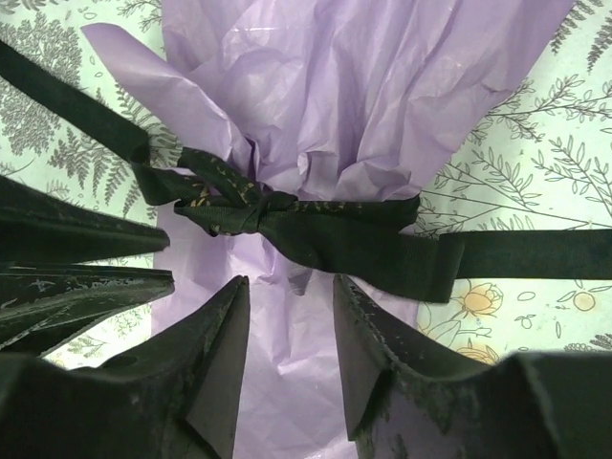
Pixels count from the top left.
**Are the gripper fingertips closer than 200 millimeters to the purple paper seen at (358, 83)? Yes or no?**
yes

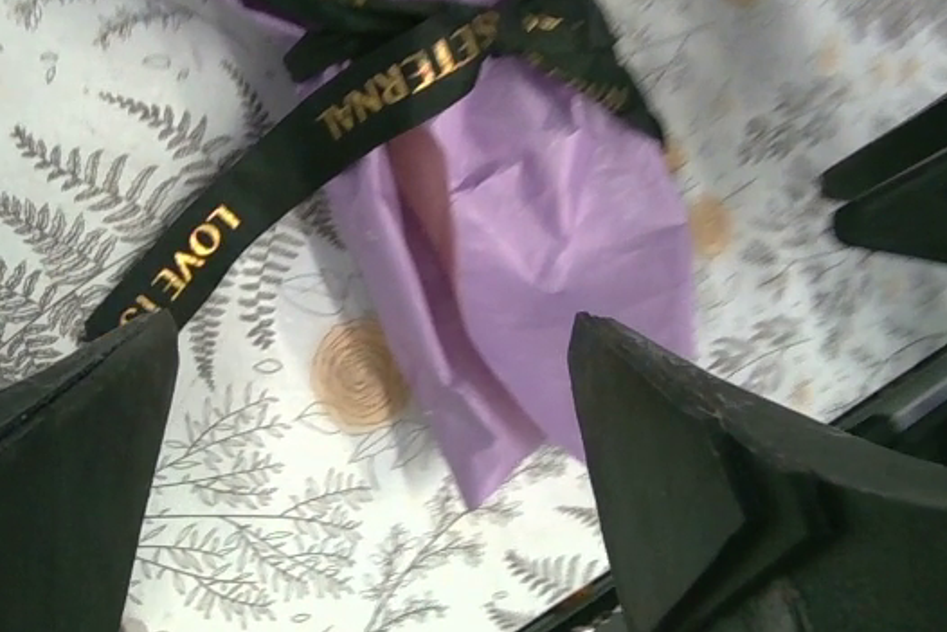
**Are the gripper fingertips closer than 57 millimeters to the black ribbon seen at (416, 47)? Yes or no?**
no

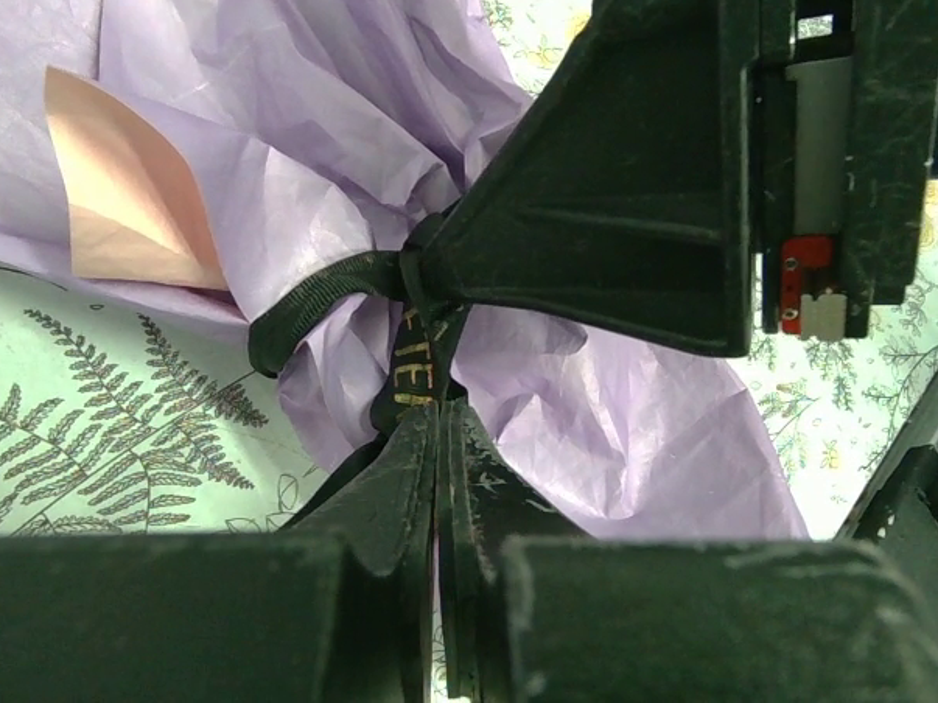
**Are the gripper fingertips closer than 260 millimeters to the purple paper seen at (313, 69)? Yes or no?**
yes

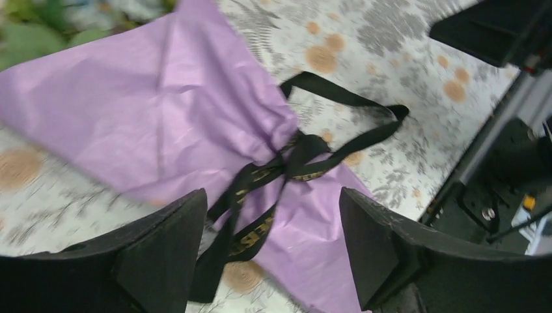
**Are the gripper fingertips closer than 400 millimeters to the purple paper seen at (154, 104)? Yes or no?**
yes

